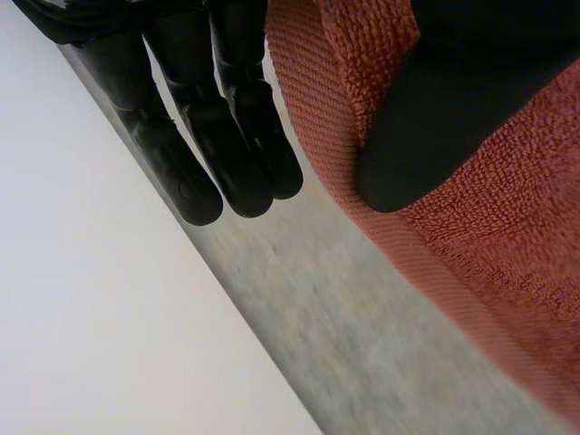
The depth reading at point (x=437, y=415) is 474 mm.
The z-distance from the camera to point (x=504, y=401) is 450 mm.
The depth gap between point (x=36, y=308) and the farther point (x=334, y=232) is 151 mm.
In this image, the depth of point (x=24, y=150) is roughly 516 mm.
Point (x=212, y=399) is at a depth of 445 mm.
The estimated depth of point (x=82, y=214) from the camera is 507 mm.
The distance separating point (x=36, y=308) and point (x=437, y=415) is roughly 514 mm.
